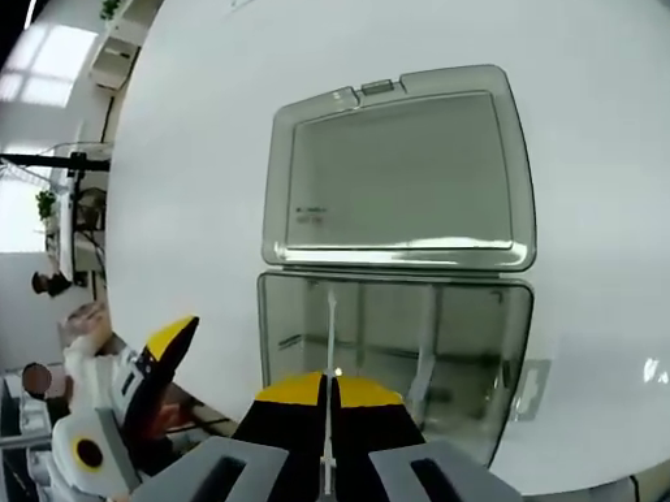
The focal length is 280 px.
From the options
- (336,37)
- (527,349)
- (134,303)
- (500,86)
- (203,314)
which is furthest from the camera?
(134,303)

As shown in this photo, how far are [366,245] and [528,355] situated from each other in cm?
12.8

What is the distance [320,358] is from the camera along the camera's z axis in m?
0.206

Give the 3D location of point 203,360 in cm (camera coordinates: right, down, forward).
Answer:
(-16.0, 13.4, 29.0)

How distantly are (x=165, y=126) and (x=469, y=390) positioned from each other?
49.3cm

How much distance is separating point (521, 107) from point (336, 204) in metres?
0.142

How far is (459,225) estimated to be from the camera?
0.433 feet

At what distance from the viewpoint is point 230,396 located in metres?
0.268

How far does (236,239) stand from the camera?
250 mm

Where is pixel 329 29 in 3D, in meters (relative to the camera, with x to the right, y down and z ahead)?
(-0.003, -0.207, 0.195)

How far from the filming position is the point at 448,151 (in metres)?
0.136

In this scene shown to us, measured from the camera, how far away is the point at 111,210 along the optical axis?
19.13 inches

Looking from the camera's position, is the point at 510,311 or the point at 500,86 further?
the point at 510,311

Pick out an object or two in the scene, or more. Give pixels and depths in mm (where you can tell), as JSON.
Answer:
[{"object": "divider", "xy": [331, 343]}, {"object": "box", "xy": [504, 364], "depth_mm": 140}]

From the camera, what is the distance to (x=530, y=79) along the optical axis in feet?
0.404

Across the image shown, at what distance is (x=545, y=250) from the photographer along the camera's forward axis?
0.425 feet

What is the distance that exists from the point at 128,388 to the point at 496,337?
271mm

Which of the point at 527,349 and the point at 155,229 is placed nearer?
the point at 527,349
